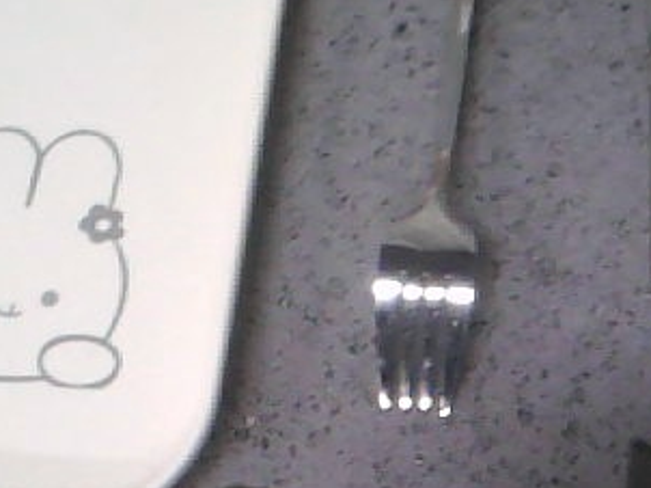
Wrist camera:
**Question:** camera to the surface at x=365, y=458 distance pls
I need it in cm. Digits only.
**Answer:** 25.4

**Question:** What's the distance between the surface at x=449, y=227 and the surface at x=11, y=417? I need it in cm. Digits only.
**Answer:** 11.8

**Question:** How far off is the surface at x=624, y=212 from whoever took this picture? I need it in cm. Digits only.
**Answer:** 26.8

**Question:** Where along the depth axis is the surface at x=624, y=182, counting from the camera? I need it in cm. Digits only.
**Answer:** 27.1

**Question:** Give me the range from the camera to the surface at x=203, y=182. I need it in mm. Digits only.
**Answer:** 287

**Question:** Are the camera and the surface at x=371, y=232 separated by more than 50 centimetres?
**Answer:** No.

